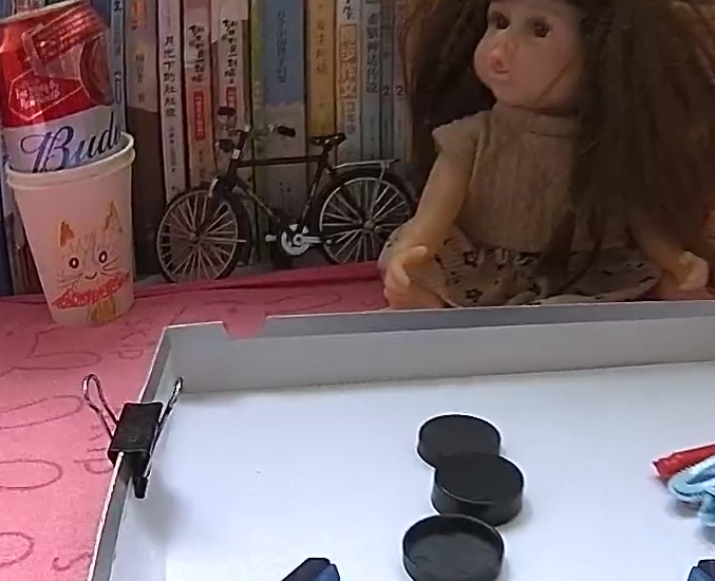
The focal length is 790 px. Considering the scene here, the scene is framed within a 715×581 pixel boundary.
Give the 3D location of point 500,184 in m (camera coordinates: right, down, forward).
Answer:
(0.078, -0.060, 0.434)

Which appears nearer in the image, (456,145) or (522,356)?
(522,356)

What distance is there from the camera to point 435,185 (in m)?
0.443

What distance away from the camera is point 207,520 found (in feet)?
0.897

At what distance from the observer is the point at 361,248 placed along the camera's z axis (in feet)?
1.669

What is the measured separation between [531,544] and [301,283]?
0.268 meters

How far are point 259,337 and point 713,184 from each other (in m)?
0.258

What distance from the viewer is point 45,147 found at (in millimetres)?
398

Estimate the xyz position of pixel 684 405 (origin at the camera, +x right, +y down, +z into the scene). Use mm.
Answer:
(152, 52, 342)

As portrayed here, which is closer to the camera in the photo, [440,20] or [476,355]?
[476,355]

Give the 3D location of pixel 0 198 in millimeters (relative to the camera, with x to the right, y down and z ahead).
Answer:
(-232, -64, 471)

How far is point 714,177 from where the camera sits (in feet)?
1.318

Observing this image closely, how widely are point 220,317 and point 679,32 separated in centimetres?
29.7

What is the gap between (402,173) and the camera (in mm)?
512

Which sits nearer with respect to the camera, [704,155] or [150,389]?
[150,389]

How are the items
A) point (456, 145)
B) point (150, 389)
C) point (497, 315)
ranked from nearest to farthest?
1. point (150, 389)
2. point (497, 315)
3. point (456, 145)

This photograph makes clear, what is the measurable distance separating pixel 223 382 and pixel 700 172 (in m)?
0.270

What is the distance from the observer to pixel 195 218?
0.505 metres

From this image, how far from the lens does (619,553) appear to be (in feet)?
0.823

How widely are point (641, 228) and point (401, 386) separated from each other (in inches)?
6.26

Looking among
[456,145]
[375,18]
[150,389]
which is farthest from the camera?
[375,18]

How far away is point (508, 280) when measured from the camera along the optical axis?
0.449 meters

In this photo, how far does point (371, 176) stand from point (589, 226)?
156 mm
